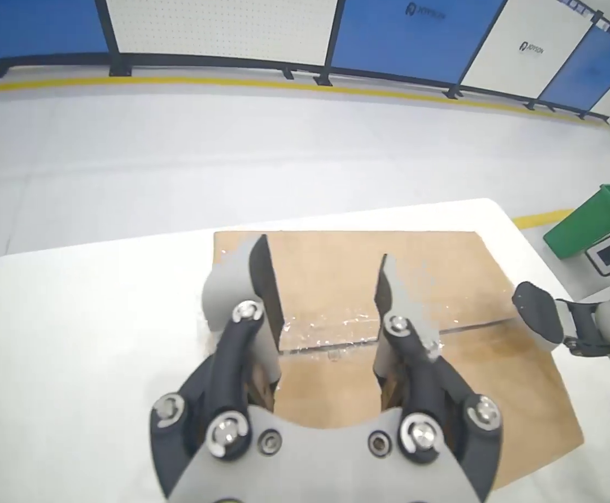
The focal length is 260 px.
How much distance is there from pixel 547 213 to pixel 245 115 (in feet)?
7.622

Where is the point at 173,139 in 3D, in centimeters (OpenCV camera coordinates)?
(-74.6, -63.7, 151.7)

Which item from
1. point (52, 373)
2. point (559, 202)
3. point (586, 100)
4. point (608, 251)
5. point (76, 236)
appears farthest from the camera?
point (586, 100)

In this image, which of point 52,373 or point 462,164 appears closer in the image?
point 52,373

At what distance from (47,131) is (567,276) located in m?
3.170

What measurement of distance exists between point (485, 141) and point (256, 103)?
78.34 inches

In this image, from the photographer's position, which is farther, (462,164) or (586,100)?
(586,100)

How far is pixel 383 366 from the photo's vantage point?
3.27 inches

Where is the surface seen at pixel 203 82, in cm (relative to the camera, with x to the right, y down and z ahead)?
(-73.7, -121.4, 191.0)

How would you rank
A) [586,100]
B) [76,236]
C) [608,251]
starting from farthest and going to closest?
1. [586,100]
2. [608,251]
3. [76,236]

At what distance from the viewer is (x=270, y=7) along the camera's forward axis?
5.780 ft

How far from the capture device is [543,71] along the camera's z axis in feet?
8.453

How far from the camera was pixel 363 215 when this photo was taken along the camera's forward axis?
517 mm

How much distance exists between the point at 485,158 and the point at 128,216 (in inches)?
98.58

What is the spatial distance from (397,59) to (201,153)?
6.495 ft

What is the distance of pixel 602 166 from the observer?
101.01 inches

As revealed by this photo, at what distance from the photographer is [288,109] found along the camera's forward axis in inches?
75.37

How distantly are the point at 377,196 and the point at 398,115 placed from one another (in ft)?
3.621

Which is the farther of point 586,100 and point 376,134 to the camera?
point 586,100

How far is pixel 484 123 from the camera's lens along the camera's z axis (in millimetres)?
2410

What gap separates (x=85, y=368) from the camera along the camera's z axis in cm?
30.8

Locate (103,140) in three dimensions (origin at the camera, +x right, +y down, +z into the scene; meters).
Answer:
(-1.075, -0.592, 1.420)

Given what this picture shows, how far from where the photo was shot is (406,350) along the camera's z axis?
75 mm
